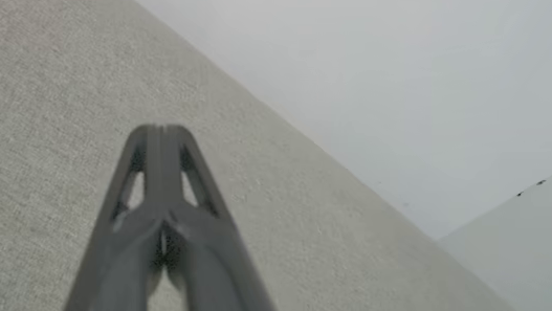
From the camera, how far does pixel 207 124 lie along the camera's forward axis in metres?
0.360

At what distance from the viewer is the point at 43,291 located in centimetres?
20.2

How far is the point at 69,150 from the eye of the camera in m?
0.250

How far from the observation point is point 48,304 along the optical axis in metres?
0.202

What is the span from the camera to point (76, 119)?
0.866 feet

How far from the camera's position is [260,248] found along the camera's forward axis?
1.023 ft
